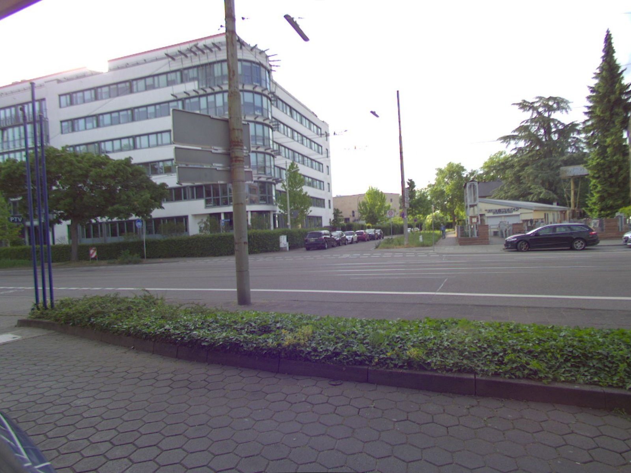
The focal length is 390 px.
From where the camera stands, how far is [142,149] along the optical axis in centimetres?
4465

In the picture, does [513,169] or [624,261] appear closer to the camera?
[624,261]

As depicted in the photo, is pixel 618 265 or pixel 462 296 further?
pixel 618 265

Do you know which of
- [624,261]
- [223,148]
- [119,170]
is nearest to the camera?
[223,148]

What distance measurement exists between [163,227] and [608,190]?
44.8 m

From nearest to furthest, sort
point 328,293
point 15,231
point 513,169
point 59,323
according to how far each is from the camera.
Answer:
point 59,323
point 328,293
point 15,231
point 513,169

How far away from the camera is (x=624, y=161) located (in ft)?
122

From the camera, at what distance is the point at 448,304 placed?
326 inches

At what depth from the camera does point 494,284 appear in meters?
10.9

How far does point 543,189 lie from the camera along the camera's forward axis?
64.1 metres

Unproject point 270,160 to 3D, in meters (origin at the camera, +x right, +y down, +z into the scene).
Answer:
(-4.96, -8.11, 43.42)

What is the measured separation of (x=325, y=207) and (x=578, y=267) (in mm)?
58571

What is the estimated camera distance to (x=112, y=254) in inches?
1422

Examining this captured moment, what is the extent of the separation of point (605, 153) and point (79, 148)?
190 feet

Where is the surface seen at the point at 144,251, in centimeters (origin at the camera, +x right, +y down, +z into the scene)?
(-1504, 126, 3493)

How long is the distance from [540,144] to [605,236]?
174 feet

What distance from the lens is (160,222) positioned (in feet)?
145

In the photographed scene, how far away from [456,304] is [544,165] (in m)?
74.1

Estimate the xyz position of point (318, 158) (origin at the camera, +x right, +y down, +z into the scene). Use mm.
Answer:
(540, -13249, 68516)

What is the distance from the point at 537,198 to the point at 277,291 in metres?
64.7

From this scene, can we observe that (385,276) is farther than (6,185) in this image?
No

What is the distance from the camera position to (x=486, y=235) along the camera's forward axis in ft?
91.4

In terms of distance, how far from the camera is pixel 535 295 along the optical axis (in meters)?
9.19
